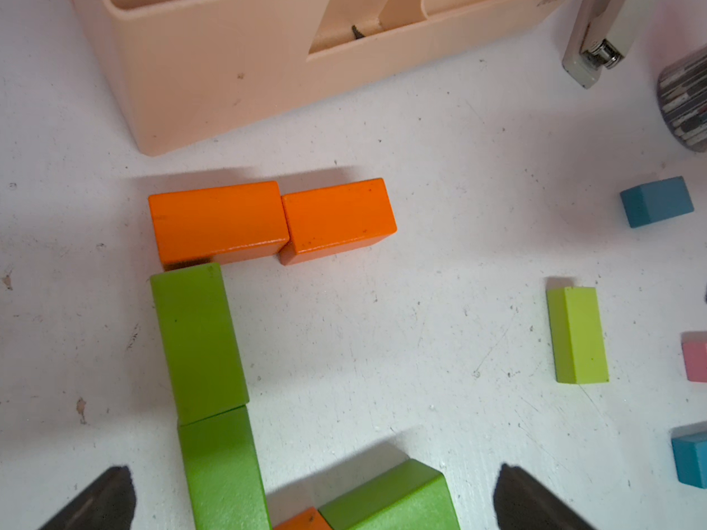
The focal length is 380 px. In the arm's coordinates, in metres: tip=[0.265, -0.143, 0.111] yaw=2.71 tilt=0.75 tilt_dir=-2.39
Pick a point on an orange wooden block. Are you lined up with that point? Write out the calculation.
Orange wooden block: at (224, 224)
Going straight down, the gripper lands at: (256, 439)
Error right in the picture ≈ -0.016 m
Error up in the picture ≈ 0.086 m
Picture right, in the arm's axes = (cos(yaw), sin(yaw)) = (cos(2.71), sin(2.71)) = (-0.908, 0.418)
Picture up, in the arm's axes = (-sin(yaw), cos(yaw)) = (-0.418, -0.908)
Move = error right * picture right + error up * picture up = -0.016 * (-0.908, 0.418) + 0.086 * (-0.418, -0.908) = (-0.021, -0.085) m
New position = tip + move = (0.265, -0.143) + (-0.021, -0.085) = (0.244, -0.228) m
Distance to move = sqrt((-0.021)^2 + (-0.085)^2) = 0.088 m
Lined up (within 0.02 m)? 0.088 >= 0.02, so no
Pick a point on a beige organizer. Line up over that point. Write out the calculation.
Beige organizer: at (220, 28)
Going straight down, the gripper lands at: (256, 439)
Error right in the picture ≈ -0.027 m
Error up in the picture ≈ 0.134 m
Picture right, in the arm's axes = (cos(yaw), sin(yaw)) = (cos(2.71), sin(2.71)) = (-0.908, 0.418)
Picture up, in the arm's axes = (-sin(yaw), cos(yaw)) = (-0.418, -0.908)
Move = error right * picture right + error up * picture up = -0.027 * (-0.908, 0.418) + 0.134 * (-0.418, -0.908) = (-0.031, -0.133) m
New position = tip + move = (0.265, -0.143) + (-0.031, -0.133) = (0.234, -0.276) m
Distance to move = sqrt((-0.031)^2 + (-0.133)^2) = 0.137 m
Lined up before the move (within 0.02 m)? 0.137 >= 0.02, so no
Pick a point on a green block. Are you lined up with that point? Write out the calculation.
Green block: at (392, 521)
Going straight down, the gripper lands at: (256, 439)
Error right in the picture ≈ 0.064 m
Error up in the picture ≈ -0.037 m
Picture right, in the arm's axes = (cos(yaw), sin(yaw)) = (cos(2.71), sin(2.71)) = (-0.908, 0.418)
Picture up, in the arm's axes = (-sin(yaw), cos(yaw)) = (-0.418, -0.908)
Move = error right * picture right + error up * picture up = 0.064 * (-0.908, 0.418) + (-0.037) * (-0.418, -0.908) = (-0.043, 0.060) m
New position = tip + move = (0.265, -0.143) + (-0.043, 0.060) = (0.222, -0.083) m
Distance to move = sqrt((-0.043)^2 + 0.060^2) = 0.074 m
Lined up (within 0.02 m)? 0.074 >= 0.02, so no
